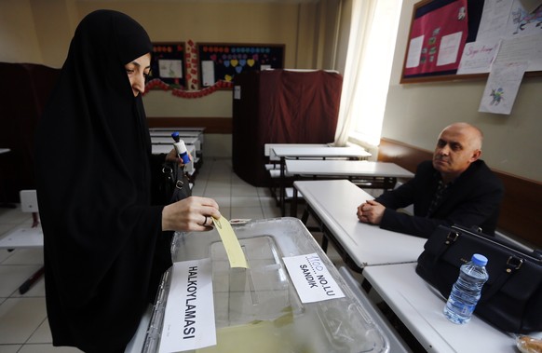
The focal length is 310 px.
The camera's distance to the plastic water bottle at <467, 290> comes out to 0.858 m.
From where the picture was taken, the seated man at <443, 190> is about 1.502 m away.
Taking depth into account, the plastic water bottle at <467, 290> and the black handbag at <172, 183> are 0.972 m apart.
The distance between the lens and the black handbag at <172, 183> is 1.118 m.
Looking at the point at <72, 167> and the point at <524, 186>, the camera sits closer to the point at <72, 167>.
